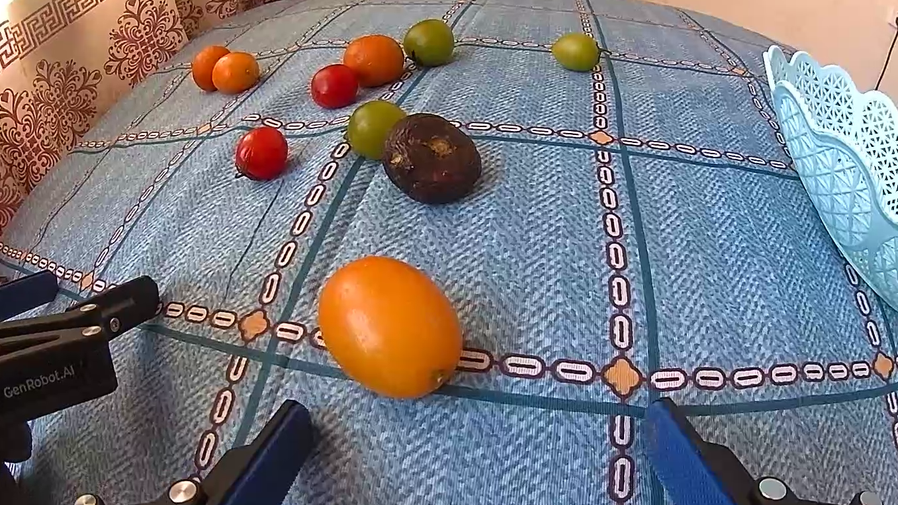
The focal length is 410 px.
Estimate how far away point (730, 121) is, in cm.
20.6
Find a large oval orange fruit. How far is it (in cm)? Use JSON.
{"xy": [390, 325], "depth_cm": 10.1}
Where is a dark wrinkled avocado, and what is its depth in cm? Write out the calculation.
Position in the image: (433, 159)
Endpoints: (388, 132), (474, 189)
Apparent size = sqrt((474 - 388)^2 + (189 - 132)^2) = 103 px
Physical size: about 4.2 cm
Depth = focal length * physical size / apparent size = 410 * 4.2 / 103 = 16.7 cm
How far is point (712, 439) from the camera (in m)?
0.10
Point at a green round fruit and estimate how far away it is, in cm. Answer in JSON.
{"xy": [373, 127], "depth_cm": 16.7}
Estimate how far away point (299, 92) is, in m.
0.23
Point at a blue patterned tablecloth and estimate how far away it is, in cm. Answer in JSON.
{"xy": [744, 228], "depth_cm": 15.4}
